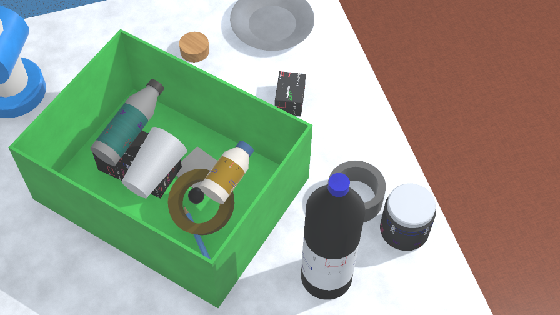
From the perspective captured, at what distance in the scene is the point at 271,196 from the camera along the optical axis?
1.36m

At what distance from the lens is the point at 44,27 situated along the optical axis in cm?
171.8

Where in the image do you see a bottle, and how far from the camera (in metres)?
[227, 172], 1.380 metres

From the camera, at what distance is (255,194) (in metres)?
1.50

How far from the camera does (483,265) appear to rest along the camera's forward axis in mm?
2426

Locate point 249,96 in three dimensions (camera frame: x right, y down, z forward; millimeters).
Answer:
(-52, -104, 1416)

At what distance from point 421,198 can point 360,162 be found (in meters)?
0.15

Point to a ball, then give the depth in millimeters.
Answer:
(195,195), 1471 millimeters

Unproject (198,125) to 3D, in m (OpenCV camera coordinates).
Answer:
(-0.156, -0.060, 1.585)

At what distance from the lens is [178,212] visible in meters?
1.44

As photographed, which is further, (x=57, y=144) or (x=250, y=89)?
(x=250, y=89)

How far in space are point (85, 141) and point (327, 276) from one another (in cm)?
54.6

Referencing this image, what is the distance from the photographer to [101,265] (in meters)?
1.43

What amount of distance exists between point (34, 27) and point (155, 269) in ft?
2.05

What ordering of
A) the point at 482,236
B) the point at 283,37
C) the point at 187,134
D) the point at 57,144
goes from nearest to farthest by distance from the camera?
1. the point at 57,144
2. the point at 187,134
3. the point at 283,37
4. the point at 482,236

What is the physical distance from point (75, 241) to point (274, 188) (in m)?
0.38

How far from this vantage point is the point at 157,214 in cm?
148.1

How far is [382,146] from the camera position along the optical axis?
61.69 inches

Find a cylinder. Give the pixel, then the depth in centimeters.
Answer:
(194, 47), 166.1 centimeters

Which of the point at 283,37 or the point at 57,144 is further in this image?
the point at 283,37
